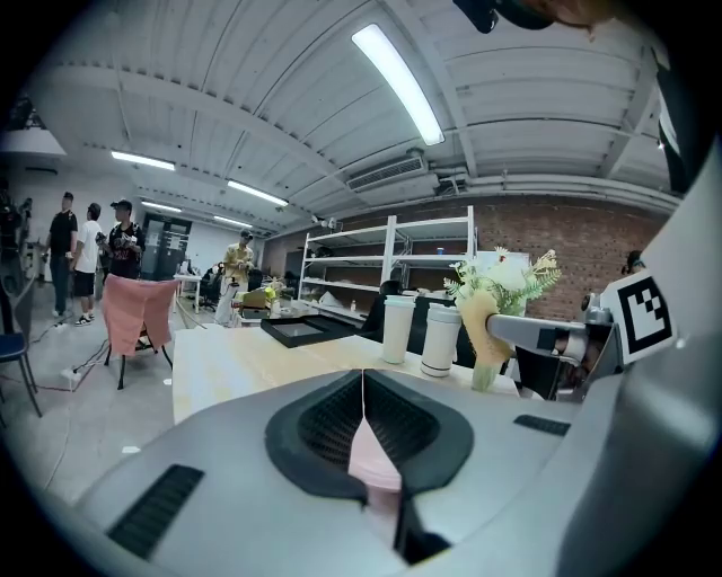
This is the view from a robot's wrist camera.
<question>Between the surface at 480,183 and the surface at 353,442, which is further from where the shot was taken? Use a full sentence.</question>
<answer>Of the surface at 353,442 and the surface at 480,183, the one sitting further away is the surface at 480,183.</answer>
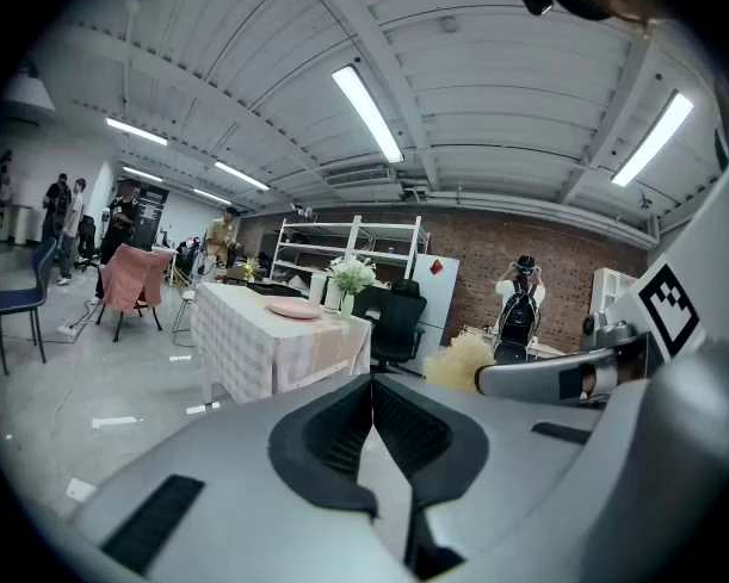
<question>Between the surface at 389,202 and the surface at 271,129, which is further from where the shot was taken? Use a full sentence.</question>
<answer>Of the surface at 271,129 and the surface at 389,202, the one sitting further away is the surface at 389,202.</answer>
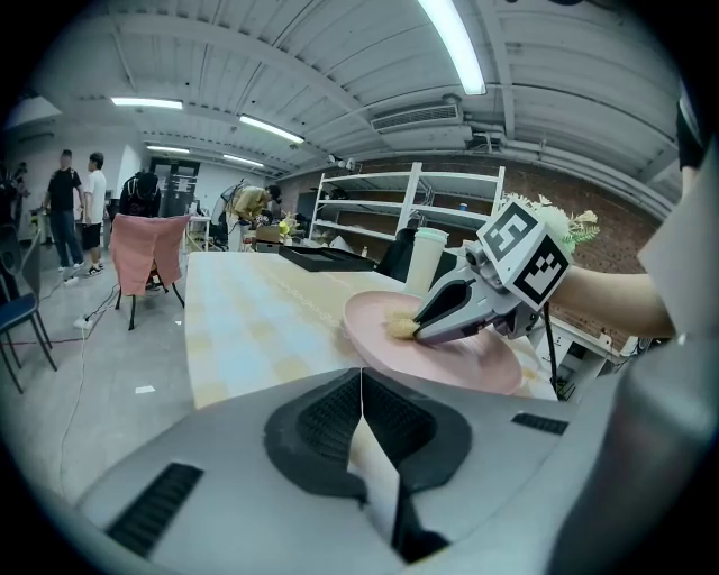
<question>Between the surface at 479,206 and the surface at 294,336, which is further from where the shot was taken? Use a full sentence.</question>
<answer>Of the surface at 294,336 and the surface at 479,206, the one sitting further away is the surface at 479,206.</answer>
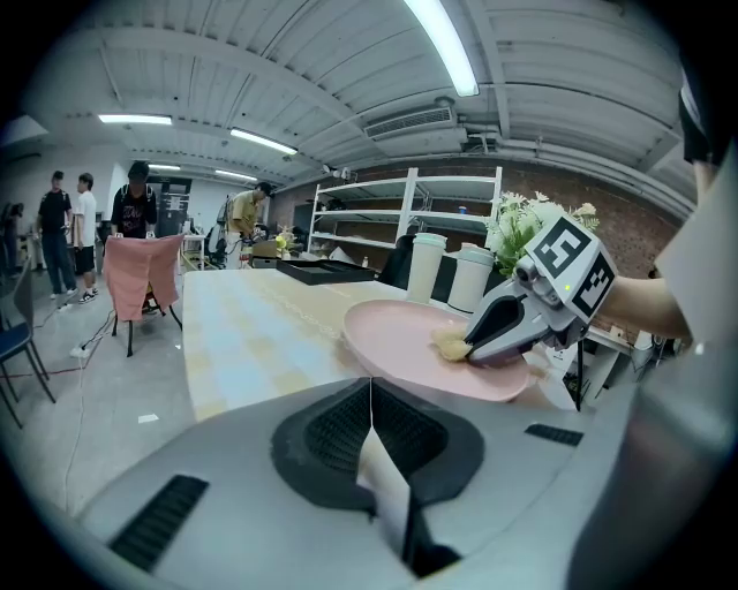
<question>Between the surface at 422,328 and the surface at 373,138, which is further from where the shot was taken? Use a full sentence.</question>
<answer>Of the surface at 373,138 and the surface at 422,328, the one sitting further away is the surface at 373,138.</answer>
